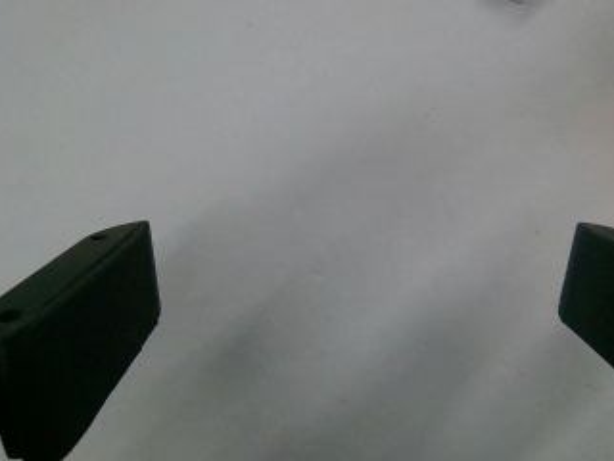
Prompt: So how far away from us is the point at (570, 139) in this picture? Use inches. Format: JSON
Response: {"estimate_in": 5.4}

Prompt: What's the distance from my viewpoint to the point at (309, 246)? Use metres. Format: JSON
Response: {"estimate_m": 0.130}

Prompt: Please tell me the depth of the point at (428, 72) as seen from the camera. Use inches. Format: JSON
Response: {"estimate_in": 6.0}

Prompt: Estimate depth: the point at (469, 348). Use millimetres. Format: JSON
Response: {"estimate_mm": 116}

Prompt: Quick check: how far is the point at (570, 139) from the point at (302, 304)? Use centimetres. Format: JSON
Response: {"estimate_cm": 10.7}

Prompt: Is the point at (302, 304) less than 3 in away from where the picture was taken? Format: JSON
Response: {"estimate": false}

